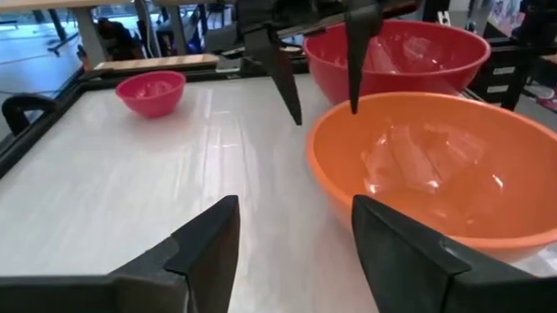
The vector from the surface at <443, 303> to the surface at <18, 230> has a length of 17in.
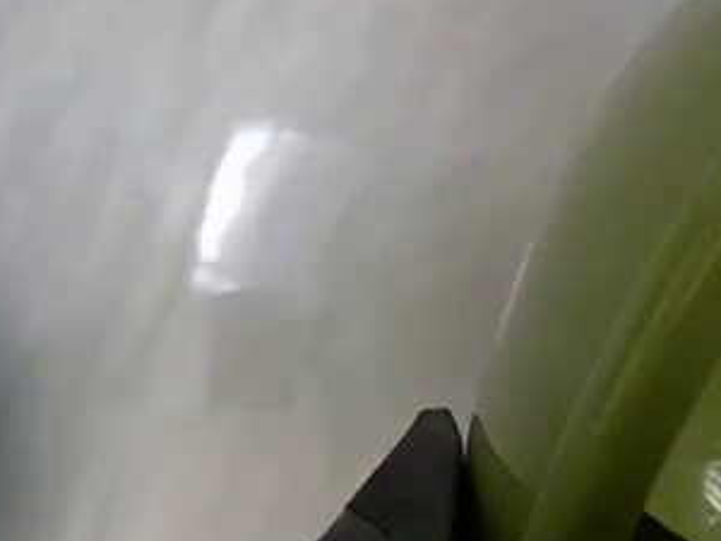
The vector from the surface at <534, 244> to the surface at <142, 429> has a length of 5in.
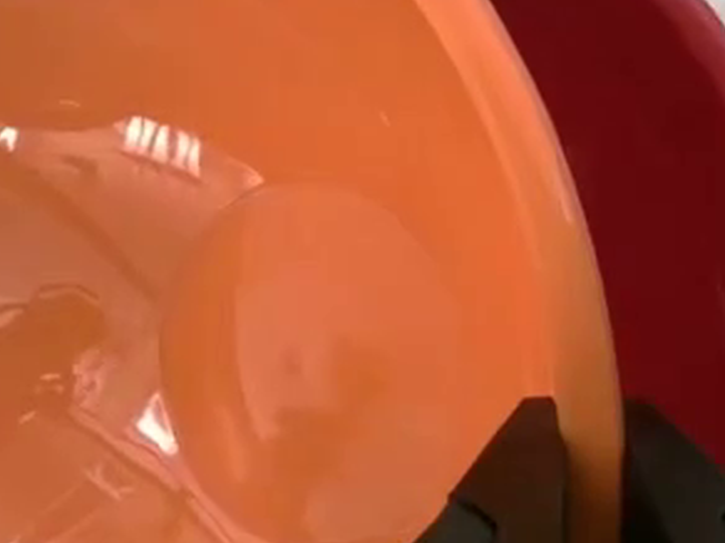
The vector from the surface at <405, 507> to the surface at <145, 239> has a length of 3in.
